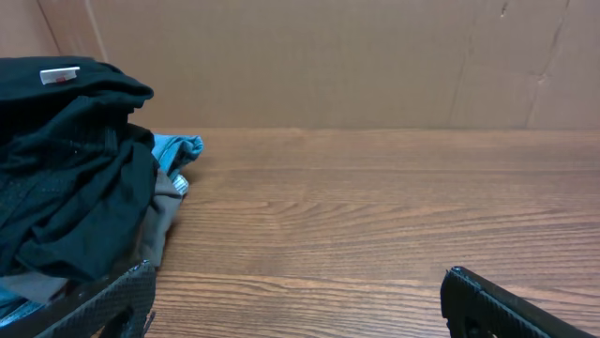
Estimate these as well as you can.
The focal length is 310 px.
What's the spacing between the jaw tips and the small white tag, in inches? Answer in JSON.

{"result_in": 10.4}

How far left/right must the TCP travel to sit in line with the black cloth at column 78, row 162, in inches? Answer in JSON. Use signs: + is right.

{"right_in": -7.0}

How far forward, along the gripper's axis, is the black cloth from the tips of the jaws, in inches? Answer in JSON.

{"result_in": 5.8}

